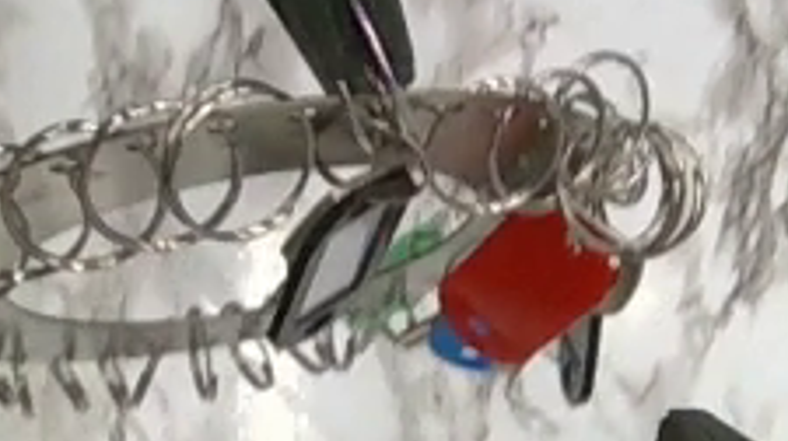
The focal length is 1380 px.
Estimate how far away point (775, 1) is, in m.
0.579
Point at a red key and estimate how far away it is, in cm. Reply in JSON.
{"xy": [527, 285], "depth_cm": 22.3}
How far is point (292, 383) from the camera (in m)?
0.468
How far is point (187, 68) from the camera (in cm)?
50.6
